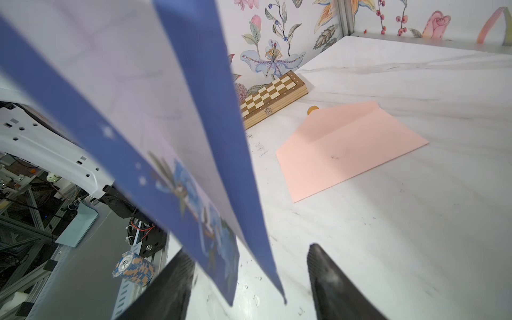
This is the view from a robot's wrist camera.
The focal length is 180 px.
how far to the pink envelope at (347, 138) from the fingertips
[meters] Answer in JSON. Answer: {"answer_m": 0.317}
